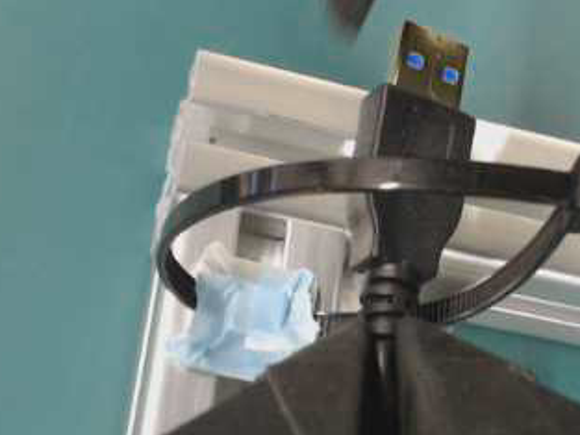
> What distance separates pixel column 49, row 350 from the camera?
21.2 centimeters
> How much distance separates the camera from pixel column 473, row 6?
26.6 centimeters
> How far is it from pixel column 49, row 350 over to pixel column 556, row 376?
9.8 centimeters
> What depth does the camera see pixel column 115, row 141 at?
23.2 centimeters
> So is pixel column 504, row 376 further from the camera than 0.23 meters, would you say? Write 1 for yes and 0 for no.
0
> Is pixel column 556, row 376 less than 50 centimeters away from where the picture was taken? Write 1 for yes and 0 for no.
1
